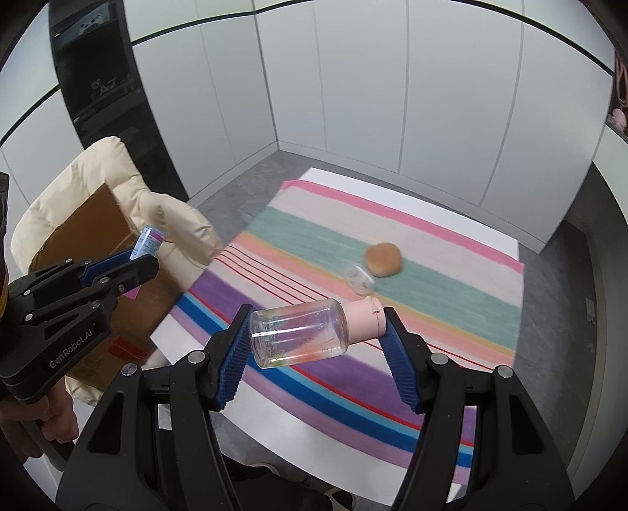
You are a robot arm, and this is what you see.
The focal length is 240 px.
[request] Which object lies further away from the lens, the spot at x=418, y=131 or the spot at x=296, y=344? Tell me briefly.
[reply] The spot at x=418, y=131.
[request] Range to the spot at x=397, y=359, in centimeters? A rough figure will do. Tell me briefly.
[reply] Roughly 8 cm from the viewpoint.
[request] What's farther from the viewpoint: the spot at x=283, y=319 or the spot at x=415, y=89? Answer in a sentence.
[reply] The spot at x=415, y=89 is the more distant one.
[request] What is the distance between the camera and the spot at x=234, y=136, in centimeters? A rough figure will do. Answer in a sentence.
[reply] It's roughly 130 cm from the lens.
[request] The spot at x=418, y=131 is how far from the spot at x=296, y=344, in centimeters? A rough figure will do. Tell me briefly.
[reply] Straight line: 114 cm.
